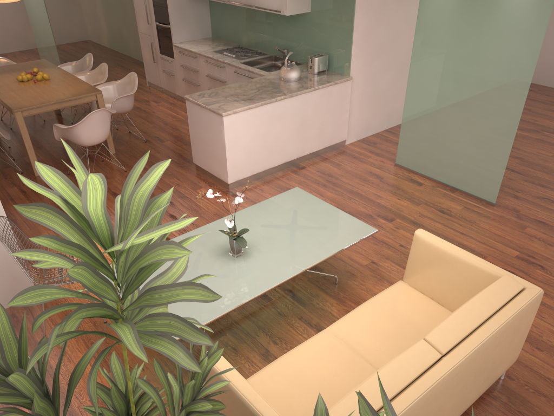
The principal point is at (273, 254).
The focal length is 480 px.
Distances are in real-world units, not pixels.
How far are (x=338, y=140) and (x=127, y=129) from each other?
2999 millimetres

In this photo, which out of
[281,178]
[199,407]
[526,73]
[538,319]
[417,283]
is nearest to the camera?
[199,407]

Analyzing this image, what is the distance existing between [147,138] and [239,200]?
4026 millimetres

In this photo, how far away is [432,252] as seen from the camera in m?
3.16

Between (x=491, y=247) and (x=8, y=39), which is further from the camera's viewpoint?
(x=8, y=39)

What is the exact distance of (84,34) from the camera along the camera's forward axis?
1169cm

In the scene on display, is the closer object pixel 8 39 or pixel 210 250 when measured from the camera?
pixel 210 250

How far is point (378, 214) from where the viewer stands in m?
4.94

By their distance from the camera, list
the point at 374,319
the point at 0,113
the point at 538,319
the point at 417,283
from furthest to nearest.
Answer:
1. the point at 0,113
2. the point at 538,319
3. the point at 417,283
4. the point at 374,319

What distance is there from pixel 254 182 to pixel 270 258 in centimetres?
233

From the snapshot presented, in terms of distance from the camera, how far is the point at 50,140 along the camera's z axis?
6.65 meters

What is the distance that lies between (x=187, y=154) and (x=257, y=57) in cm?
174

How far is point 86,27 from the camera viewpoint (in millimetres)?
11632

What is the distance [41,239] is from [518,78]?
453 centimetres

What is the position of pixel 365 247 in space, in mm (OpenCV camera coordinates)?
(866, -67, 4471)

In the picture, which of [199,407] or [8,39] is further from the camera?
[8,39]

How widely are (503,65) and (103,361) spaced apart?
430cm

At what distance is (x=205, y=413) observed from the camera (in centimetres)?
173

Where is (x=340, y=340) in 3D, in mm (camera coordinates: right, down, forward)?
(418, 535, 2977)

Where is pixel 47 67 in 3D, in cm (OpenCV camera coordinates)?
(-317, -262, 670)

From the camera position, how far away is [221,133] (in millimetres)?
5040

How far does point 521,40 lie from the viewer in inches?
166

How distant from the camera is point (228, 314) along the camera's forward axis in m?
3.76
